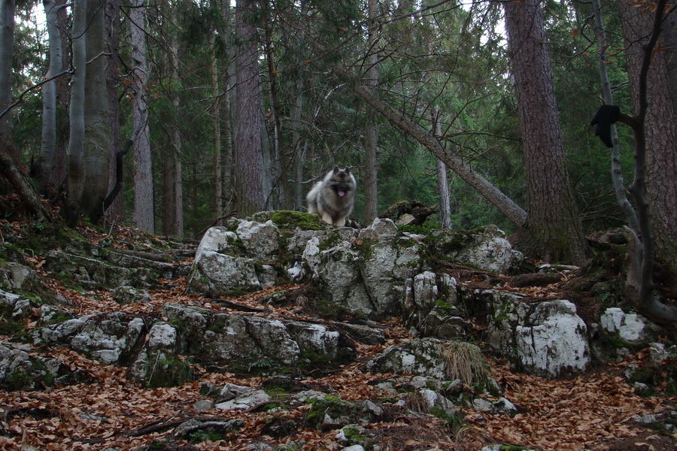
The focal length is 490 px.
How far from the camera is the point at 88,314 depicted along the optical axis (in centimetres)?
595

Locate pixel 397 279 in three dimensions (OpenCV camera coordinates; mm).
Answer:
(876, 809, 7199)

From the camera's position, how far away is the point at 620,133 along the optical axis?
11.5 meters

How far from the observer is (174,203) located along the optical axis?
18.7m

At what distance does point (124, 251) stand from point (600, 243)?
8397mm

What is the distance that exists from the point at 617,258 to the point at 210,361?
206 inches

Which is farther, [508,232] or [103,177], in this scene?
[508,232]

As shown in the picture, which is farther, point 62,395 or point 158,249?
point 158,249

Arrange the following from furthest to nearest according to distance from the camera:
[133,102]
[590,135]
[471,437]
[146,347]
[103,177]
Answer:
1. [133,102]
2. [590,135]
3. [103,177]
4. [146,347]
5. [471,437]

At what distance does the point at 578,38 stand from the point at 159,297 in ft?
43.0

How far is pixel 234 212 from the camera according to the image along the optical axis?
13.2 m

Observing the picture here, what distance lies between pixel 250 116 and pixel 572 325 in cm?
939

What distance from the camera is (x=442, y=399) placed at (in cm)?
465

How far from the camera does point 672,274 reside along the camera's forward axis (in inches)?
225

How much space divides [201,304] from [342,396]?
2.69 m

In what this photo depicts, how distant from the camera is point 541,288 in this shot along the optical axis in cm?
678

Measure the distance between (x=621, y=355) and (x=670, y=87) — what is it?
15.0 feet

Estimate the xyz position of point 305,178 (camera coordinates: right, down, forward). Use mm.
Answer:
(-1559, -2239, 23109)

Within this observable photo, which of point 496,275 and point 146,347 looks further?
point 496,275

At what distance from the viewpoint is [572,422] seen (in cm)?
457

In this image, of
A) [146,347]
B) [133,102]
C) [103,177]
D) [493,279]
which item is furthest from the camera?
[133,102]

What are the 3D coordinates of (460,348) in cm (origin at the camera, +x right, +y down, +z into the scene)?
(137, 137, 542)

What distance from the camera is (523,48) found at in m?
8.91
